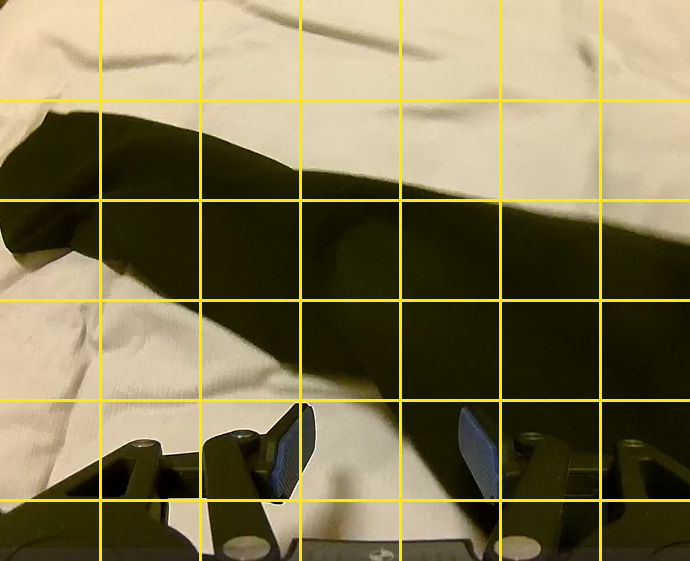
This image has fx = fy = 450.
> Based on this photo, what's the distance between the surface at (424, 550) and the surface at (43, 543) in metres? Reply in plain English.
A string stretched from the surface at (424, 550) to the surface at (43, 543) would measure 0.058 m.
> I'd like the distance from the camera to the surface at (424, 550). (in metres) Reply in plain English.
Measured from the camera, the surface at (424, 550) is 0.055 m away.
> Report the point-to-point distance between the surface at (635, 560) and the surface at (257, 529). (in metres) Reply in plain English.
The distance from the surface at (635, 560) to the surface at (257, 529) is 0.056 m.
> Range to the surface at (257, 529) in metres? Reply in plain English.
The camera sees the surface at (257, 529) at a depth of 0.062 m.
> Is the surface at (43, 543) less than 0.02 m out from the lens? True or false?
false
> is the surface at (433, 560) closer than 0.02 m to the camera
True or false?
false
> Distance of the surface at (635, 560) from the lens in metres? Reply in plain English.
The distance from the camera to the surface at (635, 560) is 0.044 m.
